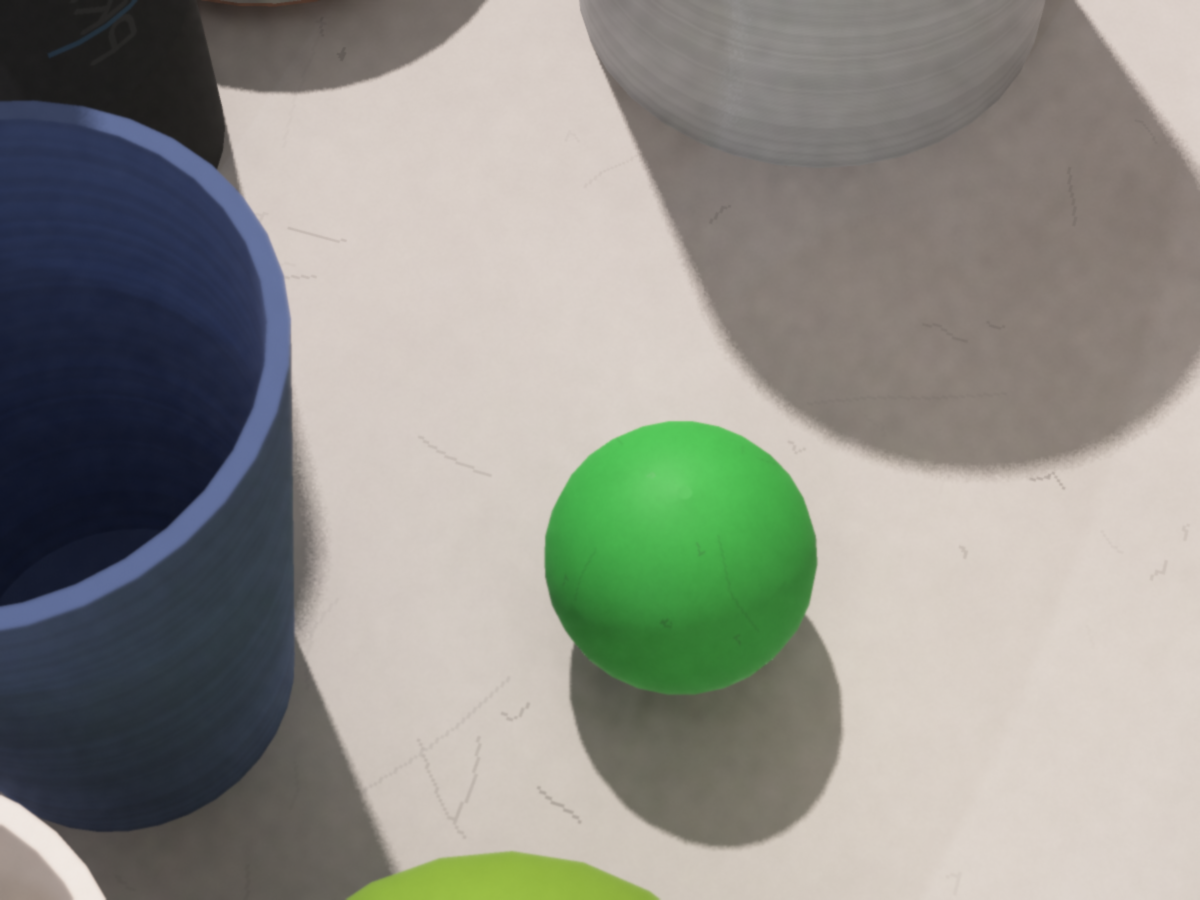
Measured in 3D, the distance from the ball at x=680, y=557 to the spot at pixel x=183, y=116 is 129 millimetres.
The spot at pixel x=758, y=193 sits 404 millimetres from the camera.
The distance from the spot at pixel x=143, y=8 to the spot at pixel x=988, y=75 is 153 millimetres.
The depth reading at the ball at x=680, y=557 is 322 millimetres.
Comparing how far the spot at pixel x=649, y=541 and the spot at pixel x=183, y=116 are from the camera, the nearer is the spot at pixel x=649, y=541.
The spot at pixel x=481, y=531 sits 369 millimetres from the camera.
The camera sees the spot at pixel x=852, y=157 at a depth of 405 millimetres.
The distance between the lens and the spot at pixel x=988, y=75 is 402 millimetres.
